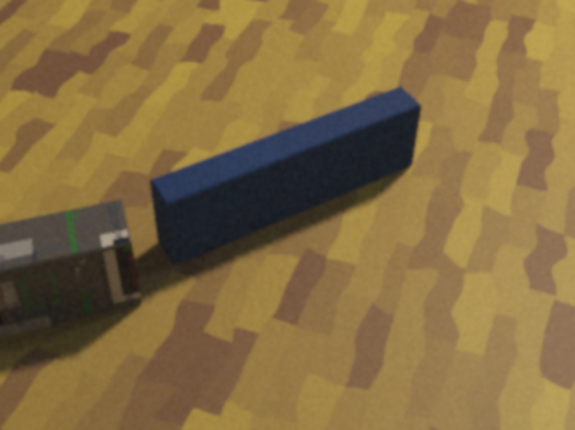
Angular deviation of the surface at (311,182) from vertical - 0°
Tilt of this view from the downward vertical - 43°
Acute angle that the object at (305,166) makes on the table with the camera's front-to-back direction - 59°
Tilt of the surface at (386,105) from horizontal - 0°
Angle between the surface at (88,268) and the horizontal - 90°
